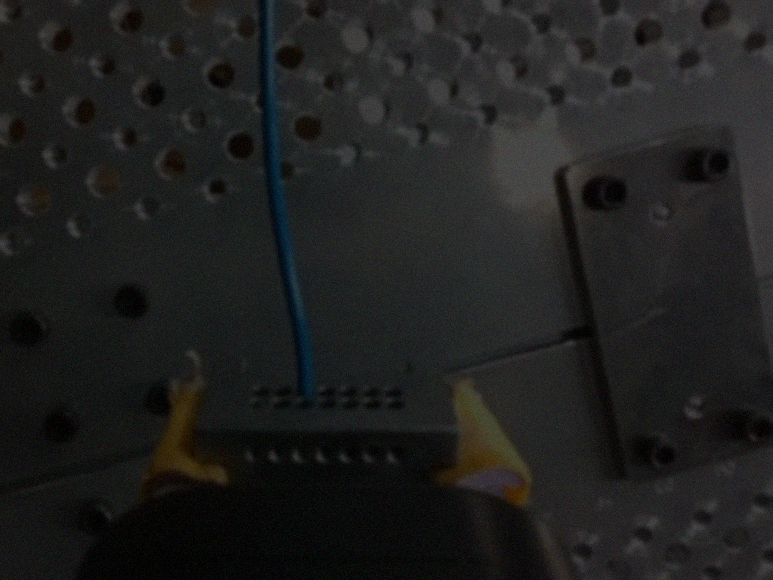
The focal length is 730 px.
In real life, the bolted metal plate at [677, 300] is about 10.0 centimeters long.
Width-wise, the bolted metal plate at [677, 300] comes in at 5.1 centimeters.
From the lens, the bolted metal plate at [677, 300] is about 21.7 centimeters away.
